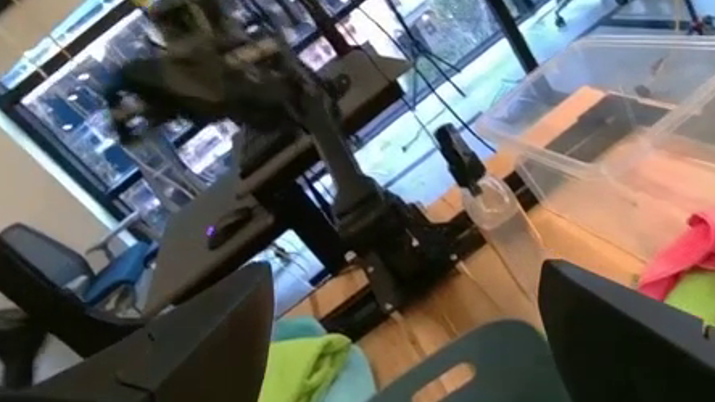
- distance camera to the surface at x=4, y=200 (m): 3.227
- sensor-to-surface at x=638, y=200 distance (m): 0.455
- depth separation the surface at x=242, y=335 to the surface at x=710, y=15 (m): 2.372
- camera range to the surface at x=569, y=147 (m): 0.722
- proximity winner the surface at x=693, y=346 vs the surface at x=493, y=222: surface at x=693, y=346
